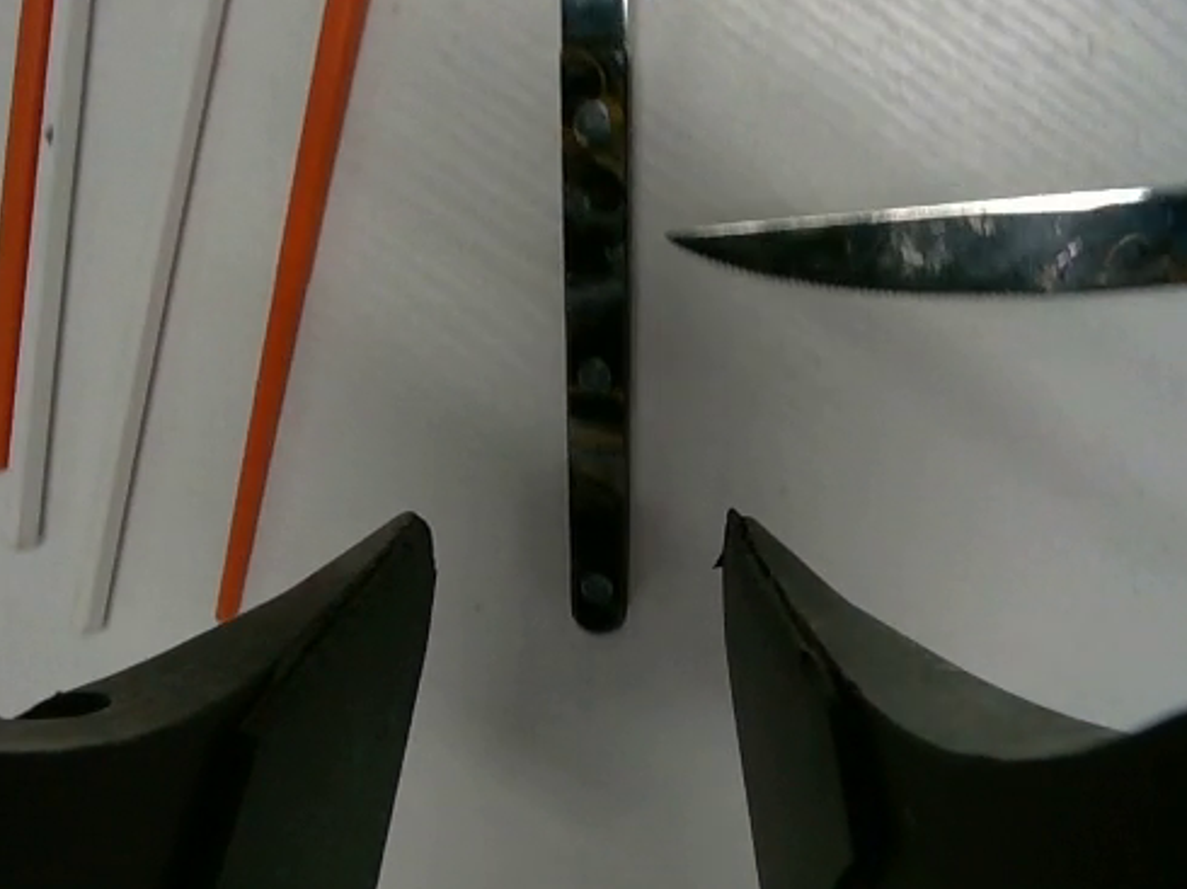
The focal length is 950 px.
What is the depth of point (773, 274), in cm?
17.9
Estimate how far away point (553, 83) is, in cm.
17.3
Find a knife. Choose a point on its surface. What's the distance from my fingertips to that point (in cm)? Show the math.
Where the fingertips would meet: at (575, 539), depth ≈ 14.9 cm
Knife: at (1113, 238), depth ≈ 16.8 cm
Ahead = object depth − fingertip depth = 16.8 − 14.9 = 1.9 cm
Right of the fingertips ≈ 9.5 cm
Down from the fingertips ≈ -5.1 cm
Distance = √(ahead² + right² + down²) = √(1.9² + 9.5² + (-5.1)²) = 10.9 cm
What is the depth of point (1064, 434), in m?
0.181
